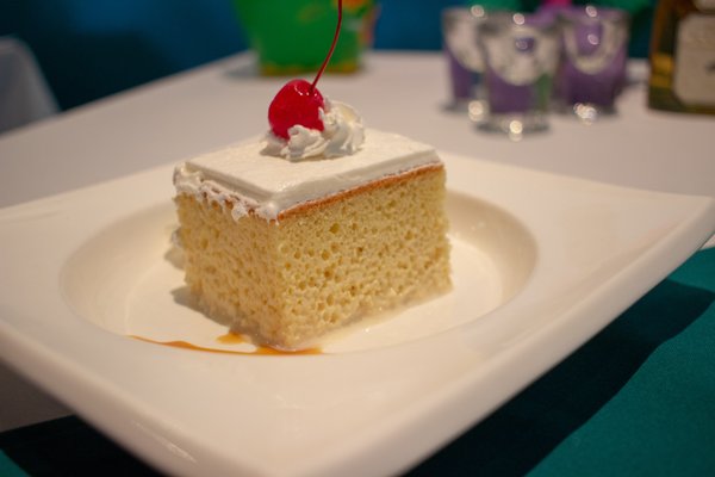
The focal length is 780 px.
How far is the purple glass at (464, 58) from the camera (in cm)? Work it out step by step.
Edges: (464, 7), (464, 111)
Actual size ≈ 7.3 cm
Size in pixels = 111 - 7 = 104 px
Depth = focal length · actual size / size in pixels = 780 · 7.3 / 104 = 54.8 cm
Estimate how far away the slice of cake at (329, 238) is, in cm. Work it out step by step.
Edges: (178, 238), (448, 238)
Actual size ≈ 10.0 cm
Size in pixels = 448 - 178 = 270 px
Depth = focal length · actual size / size in pixels = 780 · 10.0 / 270 = 28.9 cm
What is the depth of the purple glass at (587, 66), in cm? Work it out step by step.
Edges: (602, 7), (597, 112)
Actual size ≈ 6.9 cm
Size in pixels = √((602 - 597)² + (112 - 7)²) = 105 px
Depth = focal length · actual size / size in pixels = 780 · 6.9 / 105 = 51.3 cm
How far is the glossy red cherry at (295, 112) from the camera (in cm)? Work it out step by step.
Edges: (289, 81), (289, 139)
Actual size ≈ 2.2 cm
Size in pixels = 139 - 81 = 58 px
Depth = focal length · actual size / size in pixels = 780 · 2.2 / 58 = 29.6 cm
